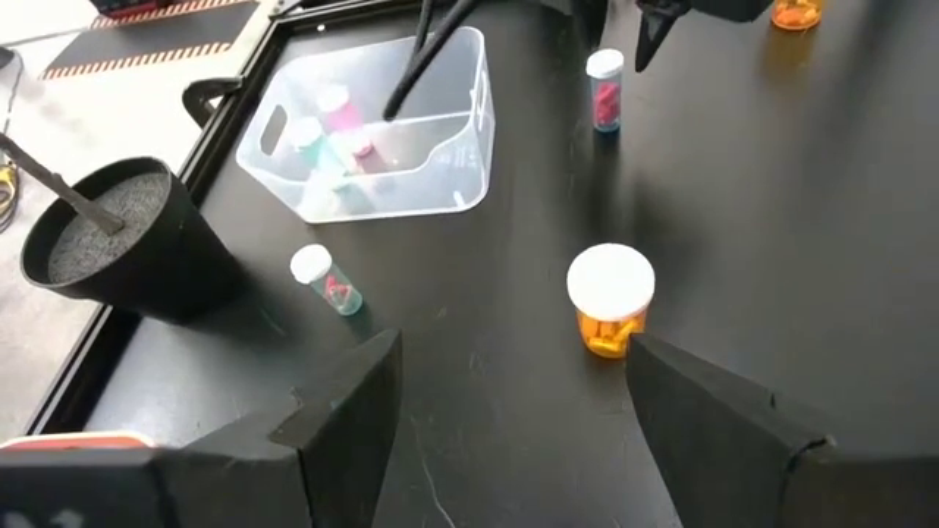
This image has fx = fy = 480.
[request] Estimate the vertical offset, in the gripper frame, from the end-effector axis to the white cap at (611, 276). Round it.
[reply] 4 centimetres down
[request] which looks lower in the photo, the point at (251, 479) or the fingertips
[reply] the point at (251, 479)
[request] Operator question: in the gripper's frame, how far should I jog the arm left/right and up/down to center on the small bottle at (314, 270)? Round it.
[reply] 12 centimetres to the left, then 5 centimetres down
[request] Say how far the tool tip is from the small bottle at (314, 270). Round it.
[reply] 24 centimetres
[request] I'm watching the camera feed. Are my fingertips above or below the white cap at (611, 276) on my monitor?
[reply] below
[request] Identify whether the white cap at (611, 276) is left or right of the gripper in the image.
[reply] right
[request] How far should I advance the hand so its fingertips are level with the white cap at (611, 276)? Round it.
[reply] 14 centimetres
